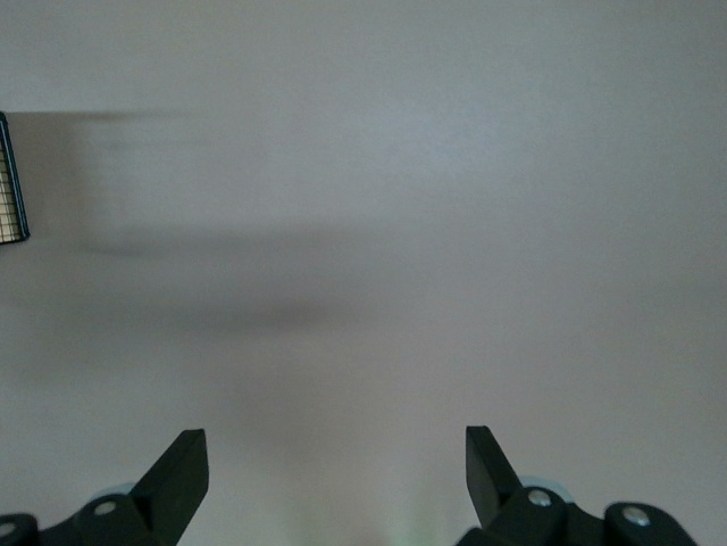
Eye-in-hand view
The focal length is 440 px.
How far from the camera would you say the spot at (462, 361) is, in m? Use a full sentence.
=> The camera's distance to the spot at (462, 361) comes out to 0.595 m.
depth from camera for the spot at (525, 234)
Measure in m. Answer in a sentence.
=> The spot at (525, 234) has a depth from the camera of 0.559 m.
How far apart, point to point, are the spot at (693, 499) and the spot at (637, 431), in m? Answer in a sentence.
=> The 3D distance between the spot at (693, 499) and the spot at (637, 431) comes to 0.143 m.
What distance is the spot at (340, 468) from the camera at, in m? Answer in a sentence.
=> In this image, the depth of the spot at (340, 468) is roughly 0.629 m.
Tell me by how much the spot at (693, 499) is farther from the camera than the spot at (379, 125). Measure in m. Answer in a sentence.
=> Compared with the spot at (379, 125), the spot at (693, 499) is farther from the lens by 0.100 m.
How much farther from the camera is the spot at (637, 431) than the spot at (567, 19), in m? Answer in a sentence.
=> Along the optical axis, the spot at (637, 431) is offset behind the spot at (567, 19) by 0.106 m.
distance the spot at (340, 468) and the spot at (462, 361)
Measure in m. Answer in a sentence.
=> The real-world distance between the spot at (340, 468) and the spot at (462, 361) is approximately 0.235 m.
